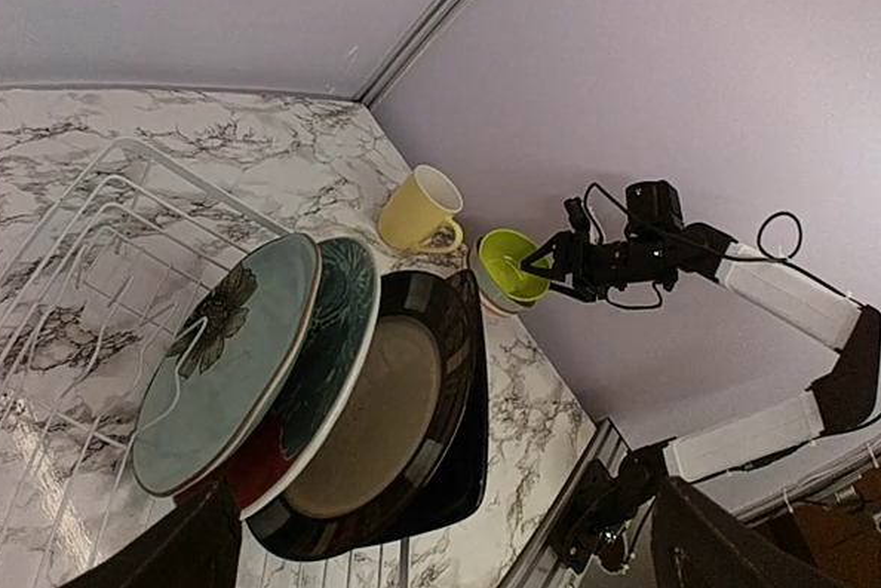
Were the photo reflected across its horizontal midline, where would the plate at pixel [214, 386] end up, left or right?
Left.
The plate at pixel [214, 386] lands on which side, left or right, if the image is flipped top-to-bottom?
Left.
